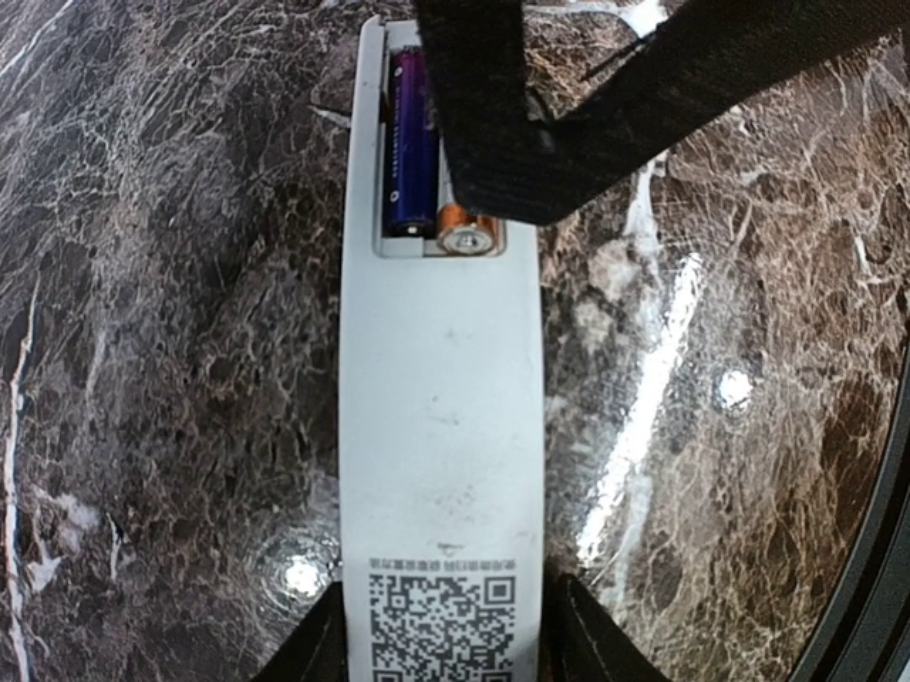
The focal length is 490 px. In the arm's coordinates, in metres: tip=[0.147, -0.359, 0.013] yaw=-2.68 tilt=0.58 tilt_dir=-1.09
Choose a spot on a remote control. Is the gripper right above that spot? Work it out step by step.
Remote control: at (441, 426)
Spot straight below the gripper: (454, 600)
Error right in the image ≈ -0.002 m
Error up in the image ≈ 0.038 m
Image right, in the arm's axes = (cos(yaw), sin(yaw)) = (cos(-2.68), sin(-2.68)) = (-0.895, -0.445)
Image up, in the arm's axes = (-sin(yaw), cos(yaw)) = (0.445, -0.895)
Move = error right × image right + error up × image up = -0.002 × (-0.895, -0.445) + 0.038 × (0.445, -0.895) = (0.019, -0.033) m
New position = tip + move = (0.147, -0.359) + (0.019, -0.033) = (0.166, -0.392) m
Distance to move = √(0.019² + (-0.033)²) = 0.038 m
Lined up (within 0.02 m)? 0.038 ≥ 0.02, so no
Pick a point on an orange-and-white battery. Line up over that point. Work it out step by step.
Orange-and-white battery: at (467, 228)
Spot straight below the gripper: (454, 600)
Error right in the image ≈ 0.003 m
Error up in the image ≈ 0.070 m
Image right, in the arm's axes = (cos(yaw), sin(yaw)) = (cos(-2.68), sin(-2.68)) = (-0.895, -0.445)
Image up, in the arm's axes = (-sin(yaw), cos(yaw)) = (0.445, -0.895)
Move = error right × image right + error up × image up = 0.003 × (-0.895, -0.445) + 0.070 × (0.445, -0.895) = (0.028, -0.064) m
New position = tip + move = (0.147, -0.359) + (0.028, -0.064) = (0.175, -0.423) m
Distance to move = √(0.028² + (-0.064)²) = 0.070 m
Lined up before the move (within 0.02 m)? 0.070 ≥ 0.02, so no
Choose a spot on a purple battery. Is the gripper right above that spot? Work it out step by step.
Purple battery: at (410, 135)
Spot straight below the gripper: (454, 600)
Error right in the image ≈ -0.007 m
Error up in the image ≈ 0.092 m
Image right, in the arm's axes = (cos(yaw), sin(yaw)) = (cos(-2.68), sin(-2.68)) = (-0.895, -0.445)
Image up, in the arm's axes = (-sin(yaw), cos(yaw)) = (0.445, -0.895)
Move = error right × image right + error up × image up = -0.007 × (-0.895, -0.445) + 0.092 × (0.445, -0.895) = (0.047, -0.079) m
New position = tip + move = (0.147, -0.359) + (0.047, -0.079) = (0.194, -0.438) m
Distance to move = √(0.047² + (-0.079)²) = 0.092 m
Lined up (within 0.02 m)? 0.092 ≥ 0.02, so no
